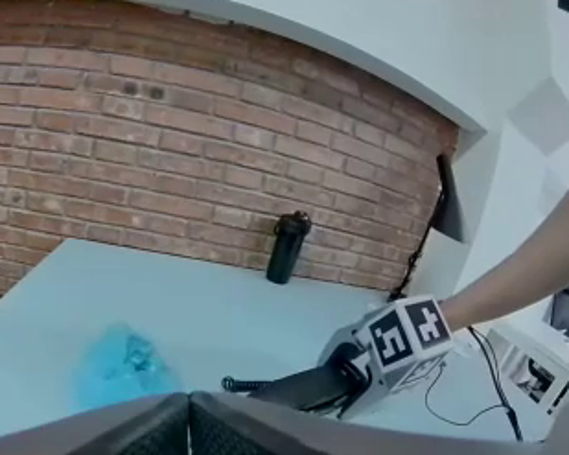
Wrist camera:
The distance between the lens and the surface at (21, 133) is 20.0 in.
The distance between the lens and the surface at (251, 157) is 30.7 in.
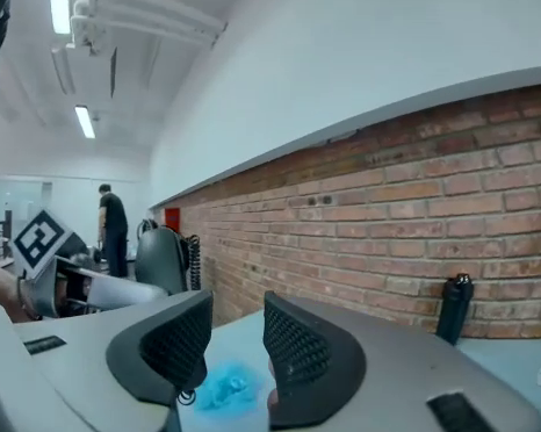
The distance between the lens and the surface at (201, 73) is 51.7 in.
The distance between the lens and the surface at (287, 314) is 3.4 in.
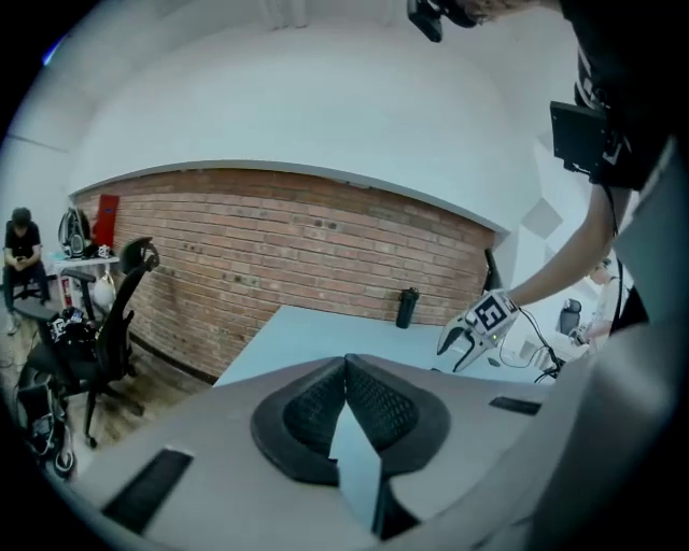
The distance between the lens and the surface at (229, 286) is 30.6 in.
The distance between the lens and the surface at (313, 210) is 30.0 in.
